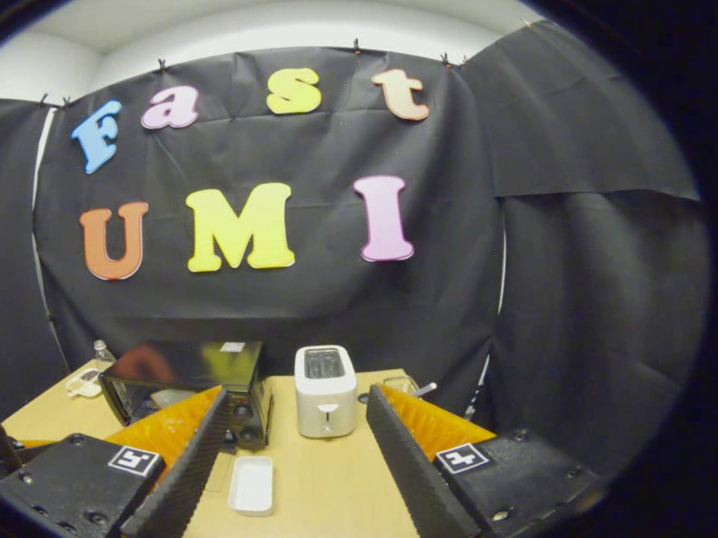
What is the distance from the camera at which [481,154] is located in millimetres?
894

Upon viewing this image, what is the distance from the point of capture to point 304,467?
1.273ft

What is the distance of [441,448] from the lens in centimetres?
7.9

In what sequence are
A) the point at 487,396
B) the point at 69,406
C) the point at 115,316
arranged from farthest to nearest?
the point at 487,396 → the point at 115,316 → the point at 69,406

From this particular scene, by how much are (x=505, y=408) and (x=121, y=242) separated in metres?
1.51

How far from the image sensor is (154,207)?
711 mm

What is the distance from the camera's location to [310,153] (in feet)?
2.69

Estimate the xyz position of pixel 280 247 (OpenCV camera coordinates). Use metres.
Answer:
(-0.235, -0.075, 0.820)

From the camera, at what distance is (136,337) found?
2.219 ft

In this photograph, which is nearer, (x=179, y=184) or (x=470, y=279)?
(x=179, y=184)

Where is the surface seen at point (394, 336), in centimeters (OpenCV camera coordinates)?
(12.4, 24.4, 88.5)

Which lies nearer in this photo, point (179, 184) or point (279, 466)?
point (279, 466)

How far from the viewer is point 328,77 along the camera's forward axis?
2.647 ft

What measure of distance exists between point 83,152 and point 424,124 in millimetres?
1283

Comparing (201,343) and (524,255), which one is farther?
(524,255)

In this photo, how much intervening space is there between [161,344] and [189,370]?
0.600ft

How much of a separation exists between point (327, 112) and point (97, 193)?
881 millimetres

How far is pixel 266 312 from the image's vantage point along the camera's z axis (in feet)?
2.65

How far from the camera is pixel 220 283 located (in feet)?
2.57

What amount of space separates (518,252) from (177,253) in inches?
44.38

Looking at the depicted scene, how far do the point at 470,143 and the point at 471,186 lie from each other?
0.20 meters

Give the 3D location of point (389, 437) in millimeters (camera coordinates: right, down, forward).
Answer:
(19, 82, 101)

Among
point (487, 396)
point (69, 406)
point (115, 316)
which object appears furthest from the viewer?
point (487, 396)
